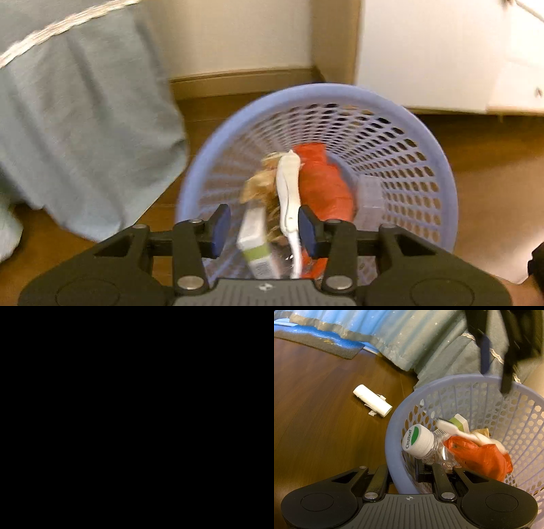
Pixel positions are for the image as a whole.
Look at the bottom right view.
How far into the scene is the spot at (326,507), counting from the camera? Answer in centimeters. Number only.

4.6

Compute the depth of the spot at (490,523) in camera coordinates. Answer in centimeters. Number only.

3.7

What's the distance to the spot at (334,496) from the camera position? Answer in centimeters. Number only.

5.5

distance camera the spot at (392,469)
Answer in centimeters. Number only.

9.6

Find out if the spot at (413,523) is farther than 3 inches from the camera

no

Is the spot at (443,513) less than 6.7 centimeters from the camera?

yes

